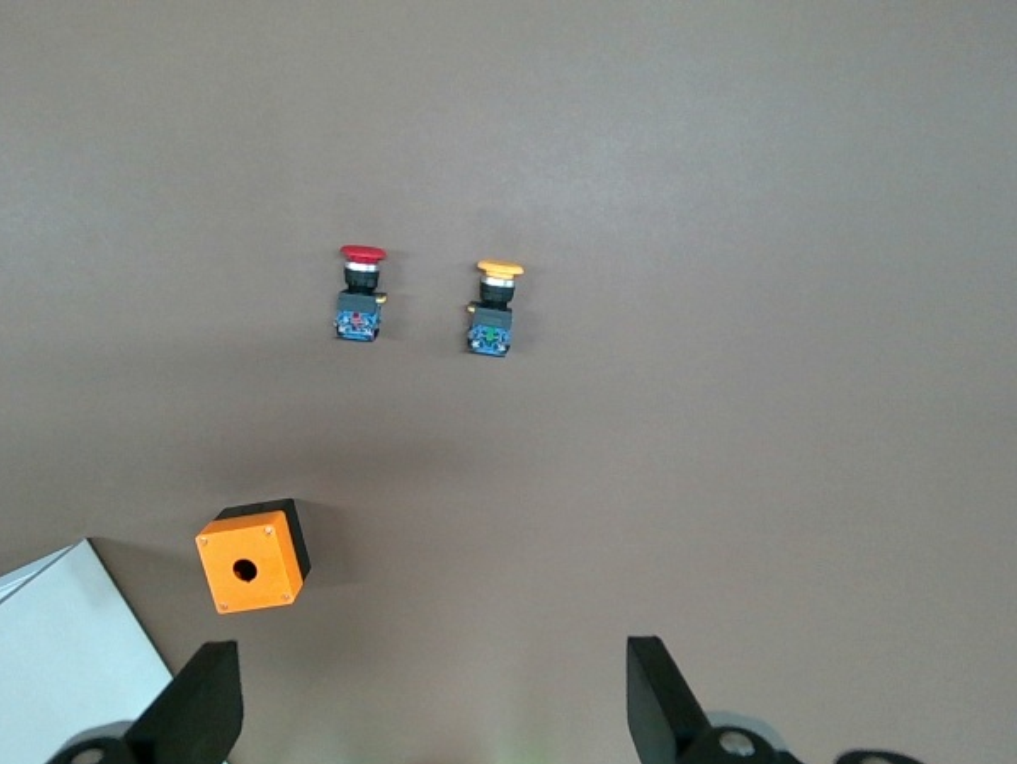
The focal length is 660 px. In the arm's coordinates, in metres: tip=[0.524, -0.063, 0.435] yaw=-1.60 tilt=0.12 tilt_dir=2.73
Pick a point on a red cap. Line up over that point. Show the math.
Red cap: pixel (357, 254)
Where the gripper would land: (482, 365)
Error right in the image ~ -0.100 m
Error up in the image ~ 0.098 m
Image right, in the arm's axes = (cos(yaw), sin(yaw)) = (cos(-1.60), sin(-1.60)) = (-0.029, -1.000)
Image up, in the arm's axes = (-sin(yaw), cos(yaw)) = (1.000, -0.029)
Move = error right * image right + error up * image up = -0.100 * (-0.029, -1.000) + 0.098 * (1.000, -0.029) = (0.101, 0.097) m
Target = tip + move = (0.524, -0.063) + (0.101, 0.097) = (0.625, 0.034) m
Distance to move = sqrt(0.101**2 + 0.097**2) = 0.140 m
Already lined up (within 0.02 m)? 0.140 >= 0.02, so no
